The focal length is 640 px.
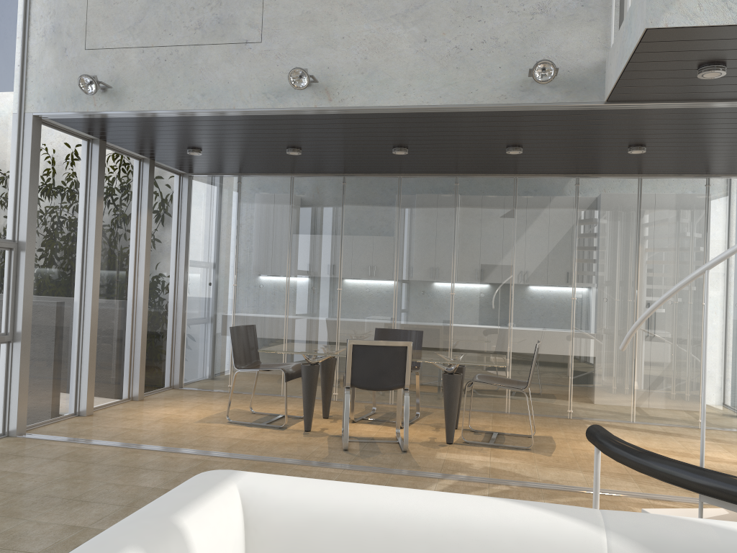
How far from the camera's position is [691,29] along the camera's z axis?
3180 mm

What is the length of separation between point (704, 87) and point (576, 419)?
407cm

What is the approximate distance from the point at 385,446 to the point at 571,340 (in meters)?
2.73

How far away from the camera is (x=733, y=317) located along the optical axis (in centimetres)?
674

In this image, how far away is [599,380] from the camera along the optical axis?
6988 millimetres

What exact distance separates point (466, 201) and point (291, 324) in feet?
8.34

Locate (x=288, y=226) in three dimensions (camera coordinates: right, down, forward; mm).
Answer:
(-970, -610, 7783)

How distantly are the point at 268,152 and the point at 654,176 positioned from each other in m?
4.15

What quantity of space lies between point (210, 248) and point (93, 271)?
1.90m

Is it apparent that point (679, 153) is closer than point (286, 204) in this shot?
Yes

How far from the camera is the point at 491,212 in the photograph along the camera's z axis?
23.9ft

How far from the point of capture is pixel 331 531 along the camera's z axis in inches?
74.0

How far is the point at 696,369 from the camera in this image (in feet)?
22.2

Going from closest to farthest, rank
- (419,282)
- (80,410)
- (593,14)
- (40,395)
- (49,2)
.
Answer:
(593,14), (49,2), (40,395), (80,410), (419,282)

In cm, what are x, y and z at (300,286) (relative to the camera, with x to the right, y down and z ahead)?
(-82, 12, 772)

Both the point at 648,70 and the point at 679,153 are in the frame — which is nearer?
the point at 648,70

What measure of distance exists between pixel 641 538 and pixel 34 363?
535 cm

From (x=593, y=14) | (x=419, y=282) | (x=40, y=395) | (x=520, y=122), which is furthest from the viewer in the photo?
(x=419, y=282)

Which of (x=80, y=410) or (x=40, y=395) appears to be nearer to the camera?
(x=40, y=395)

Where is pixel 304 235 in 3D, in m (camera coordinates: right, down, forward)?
(-0.78, -0.49, 7.73)

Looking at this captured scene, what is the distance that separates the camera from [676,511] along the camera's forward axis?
2851 millimetres

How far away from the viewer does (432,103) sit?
4.66 meters

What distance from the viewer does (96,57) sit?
5.23m
